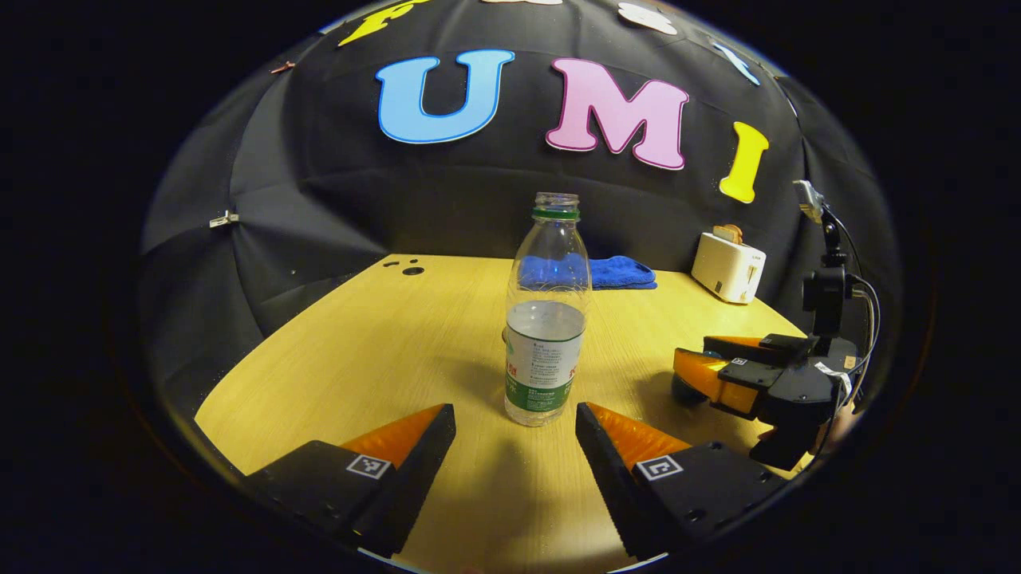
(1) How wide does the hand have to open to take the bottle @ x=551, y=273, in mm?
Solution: I'd say 57 millimeters.
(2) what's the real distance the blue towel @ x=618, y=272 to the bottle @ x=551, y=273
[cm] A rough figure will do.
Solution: 46 centimeters
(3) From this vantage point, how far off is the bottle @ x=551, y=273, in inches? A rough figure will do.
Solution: I'd say 6 inches.
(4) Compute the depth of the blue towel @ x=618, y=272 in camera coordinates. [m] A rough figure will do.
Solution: Around 0.56 meters.
